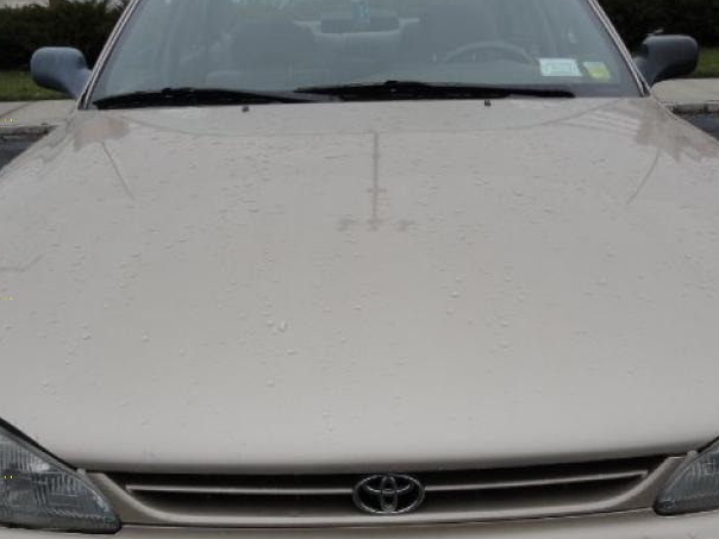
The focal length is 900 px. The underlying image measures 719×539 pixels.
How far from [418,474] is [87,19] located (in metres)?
12.5

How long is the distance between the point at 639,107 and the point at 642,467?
4.29ft

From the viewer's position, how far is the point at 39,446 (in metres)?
1.26

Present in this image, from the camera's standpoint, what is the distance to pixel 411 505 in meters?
1.24

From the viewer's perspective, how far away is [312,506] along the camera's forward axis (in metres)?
1.25

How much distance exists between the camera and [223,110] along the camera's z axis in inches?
91.1

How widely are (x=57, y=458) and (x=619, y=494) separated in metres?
0.79

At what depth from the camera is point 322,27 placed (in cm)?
258

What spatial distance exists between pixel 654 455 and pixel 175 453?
0.67 m

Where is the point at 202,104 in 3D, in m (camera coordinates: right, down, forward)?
(-0.41, -0.43, 2.39)

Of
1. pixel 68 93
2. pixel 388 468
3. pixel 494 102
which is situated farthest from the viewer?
pixel 68 93

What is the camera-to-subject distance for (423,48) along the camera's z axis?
2526mm

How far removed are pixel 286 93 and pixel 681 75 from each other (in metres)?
1.38

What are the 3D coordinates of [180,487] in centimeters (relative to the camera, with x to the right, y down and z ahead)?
(-25, 31, 125)

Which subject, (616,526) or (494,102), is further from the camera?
(494,102)

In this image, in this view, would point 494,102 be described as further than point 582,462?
Yes

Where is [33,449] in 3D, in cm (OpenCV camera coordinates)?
(-46, 26, 127)

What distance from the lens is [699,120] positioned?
834 centimetres

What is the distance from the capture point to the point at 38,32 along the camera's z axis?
12.5 metres

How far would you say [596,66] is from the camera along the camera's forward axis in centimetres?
251

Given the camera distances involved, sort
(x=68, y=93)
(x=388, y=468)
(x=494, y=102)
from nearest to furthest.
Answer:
(x=388, y=468)
(x=494, y=102)
(x=68, y=93)

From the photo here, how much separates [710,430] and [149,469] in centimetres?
79
